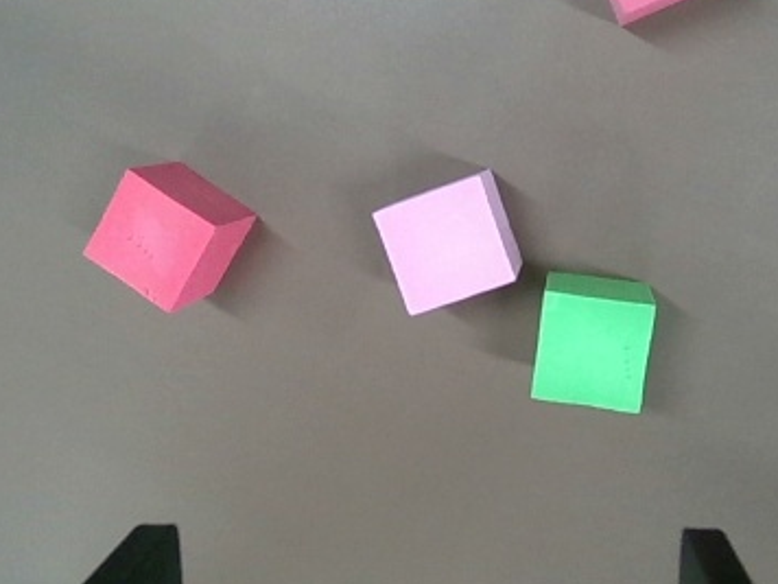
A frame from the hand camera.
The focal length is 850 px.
If the green foam cube at x=595, y=318 and the pale pink foam cube at x=173, y=230 were packed into a tray keeping their left-to-right order from the photo, which end would the green foam cube at x=595, y=318 go in, right or left? right
Compared with panning right, does panning the camera left carry more or less chance of the green foam cube at x=595, y=318 blocking the middle of the view? less
